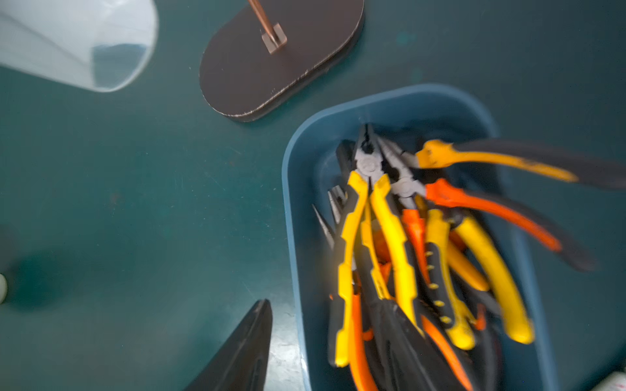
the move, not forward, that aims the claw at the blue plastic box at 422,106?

Right 8 centimeters and up 6 centimeters.

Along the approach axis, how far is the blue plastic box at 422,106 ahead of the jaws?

13 centimeters.

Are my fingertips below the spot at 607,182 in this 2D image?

Yes.

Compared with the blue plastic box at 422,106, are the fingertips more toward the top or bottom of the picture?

Bottom.

